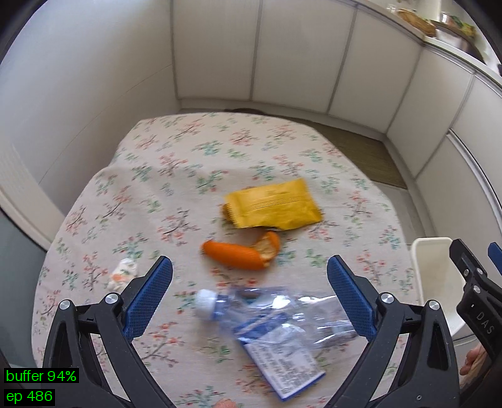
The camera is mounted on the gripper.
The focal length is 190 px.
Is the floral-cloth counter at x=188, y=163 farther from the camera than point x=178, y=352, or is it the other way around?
floral-cloth counter at x=188, y=163
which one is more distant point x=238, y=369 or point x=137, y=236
point x=137, y=236
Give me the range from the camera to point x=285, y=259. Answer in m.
0.237
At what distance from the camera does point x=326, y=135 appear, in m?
0.893
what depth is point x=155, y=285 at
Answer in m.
0.082
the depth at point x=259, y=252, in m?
0.235
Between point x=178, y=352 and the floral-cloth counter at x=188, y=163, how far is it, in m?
0.274
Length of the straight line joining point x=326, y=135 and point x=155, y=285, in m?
1.001
